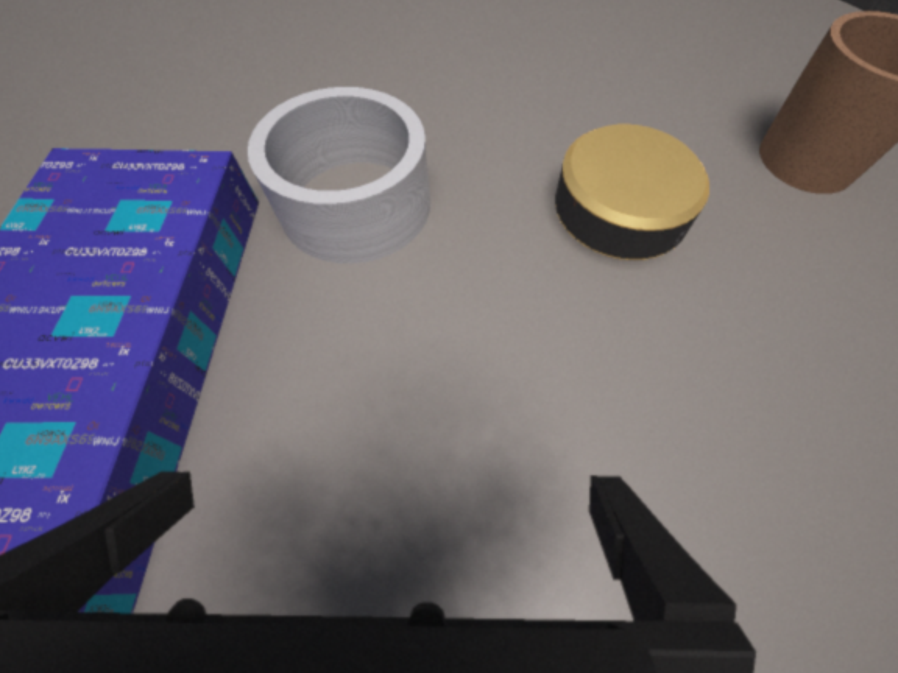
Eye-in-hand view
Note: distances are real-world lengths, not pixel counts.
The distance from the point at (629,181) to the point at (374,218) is 142 millimeters.
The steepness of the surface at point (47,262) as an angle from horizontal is 0 deg.
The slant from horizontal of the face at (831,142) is 87 deg.
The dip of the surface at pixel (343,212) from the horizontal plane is 90 deg.
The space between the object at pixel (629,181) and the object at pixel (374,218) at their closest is 78 millimeters.
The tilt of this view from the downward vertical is 28 deg.
